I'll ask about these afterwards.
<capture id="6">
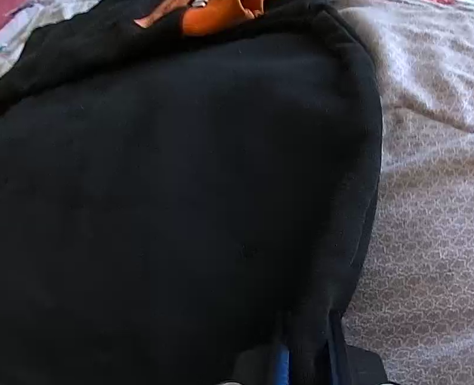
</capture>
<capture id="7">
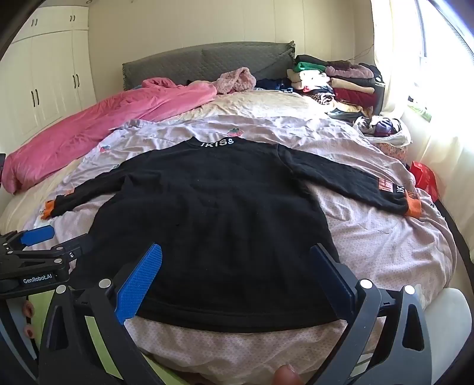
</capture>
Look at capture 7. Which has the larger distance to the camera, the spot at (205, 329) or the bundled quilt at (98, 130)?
bundled quilt at (98, 130)
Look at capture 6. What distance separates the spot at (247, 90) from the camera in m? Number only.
0.177
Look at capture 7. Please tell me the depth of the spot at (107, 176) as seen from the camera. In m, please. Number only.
0.398
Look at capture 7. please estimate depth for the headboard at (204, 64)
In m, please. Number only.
1.671
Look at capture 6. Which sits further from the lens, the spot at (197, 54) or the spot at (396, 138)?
spot at (197, 54)
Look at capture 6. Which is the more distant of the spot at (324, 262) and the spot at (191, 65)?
spot at (191, 65)
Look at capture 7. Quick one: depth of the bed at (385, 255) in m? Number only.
0.194
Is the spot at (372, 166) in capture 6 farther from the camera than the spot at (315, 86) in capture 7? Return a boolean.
False
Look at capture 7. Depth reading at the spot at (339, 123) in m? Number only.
0.652
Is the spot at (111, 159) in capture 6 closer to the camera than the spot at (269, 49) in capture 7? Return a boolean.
True
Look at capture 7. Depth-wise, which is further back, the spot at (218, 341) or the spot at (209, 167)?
spot at (209, 167)
